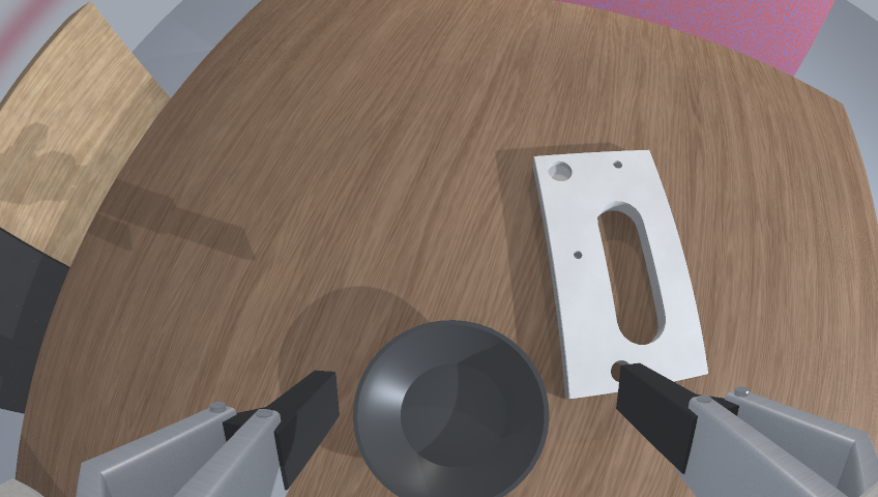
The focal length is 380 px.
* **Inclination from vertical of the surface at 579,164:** 90 degrees
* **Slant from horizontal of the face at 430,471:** 43 degrees
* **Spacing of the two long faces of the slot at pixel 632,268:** 4 centimeters
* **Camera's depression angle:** 64 degrees
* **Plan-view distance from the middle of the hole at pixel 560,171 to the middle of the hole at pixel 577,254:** 7 centimeters
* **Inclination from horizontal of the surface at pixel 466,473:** 43 degrees
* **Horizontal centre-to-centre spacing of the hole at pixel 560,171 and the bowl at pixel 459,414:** 19 centimeters
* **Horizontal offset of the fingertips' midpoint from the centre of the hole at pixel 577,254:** 11 centimeters
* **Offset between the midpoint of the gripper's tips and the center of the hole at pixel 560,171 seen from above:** 17 centimeters
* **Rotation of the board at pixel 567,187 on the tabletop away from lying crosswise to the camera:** 88 degrees
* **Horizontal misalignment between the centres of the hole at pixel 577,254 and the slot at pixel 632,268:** 4 centimeters
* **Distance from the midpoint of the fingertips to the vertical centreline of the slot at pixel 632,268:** 13 centimeters
